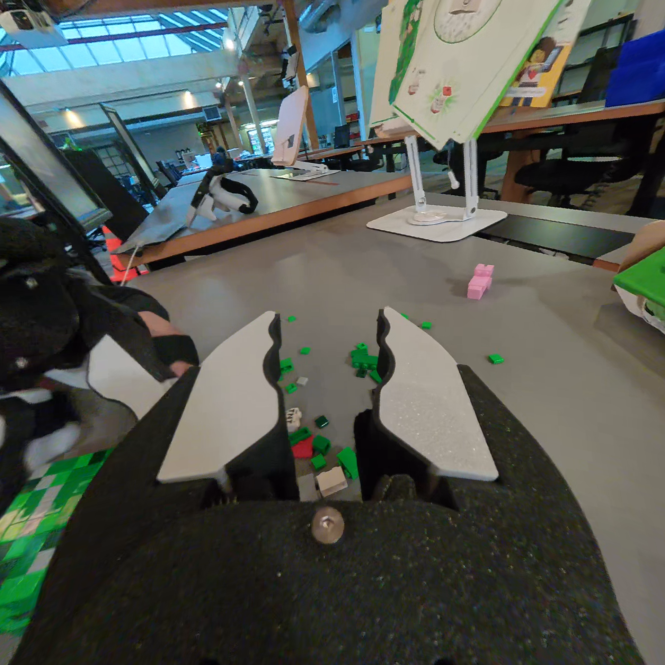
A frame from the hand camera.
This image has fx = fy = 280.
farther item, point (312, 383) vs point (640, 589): point (312, 383)
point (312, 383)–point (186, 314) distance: 26.3 centimeters
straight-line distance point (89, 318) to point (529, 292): 37.4 centimeters
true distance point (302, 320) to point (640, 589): 30.0 centimeters
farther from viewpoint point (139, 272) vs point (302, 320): point (139, 272)
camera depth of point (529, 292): 29.8 centimeters
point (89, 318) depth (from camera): 15.2 centimeters
